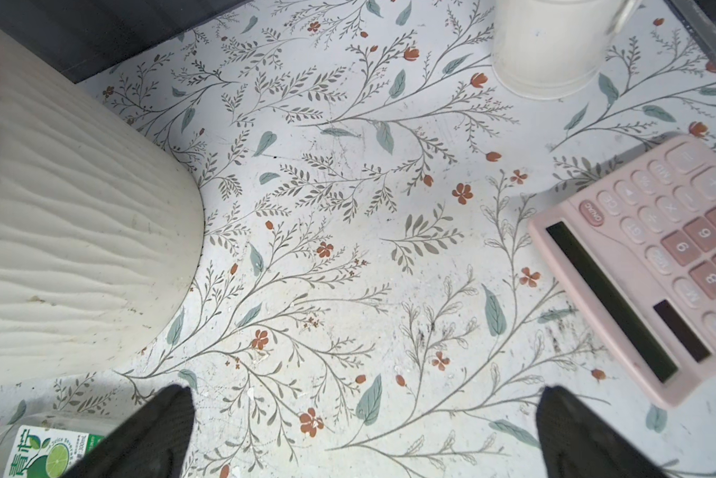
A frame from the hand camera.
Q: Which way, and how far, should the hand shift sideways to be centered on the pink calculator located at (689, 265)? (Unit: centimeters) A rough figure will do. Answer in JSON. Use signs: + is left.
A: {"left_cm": -20}
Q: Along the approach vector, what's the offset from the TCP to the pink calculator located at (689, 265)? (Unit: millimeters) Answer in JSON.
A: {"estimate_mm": 117}
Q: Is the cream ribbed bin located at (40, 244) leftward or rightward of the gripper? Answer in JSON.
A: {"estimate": "left"}
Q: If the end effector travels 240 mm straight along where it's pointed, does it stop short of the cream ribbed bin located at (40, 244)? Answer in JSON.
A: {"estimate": false}
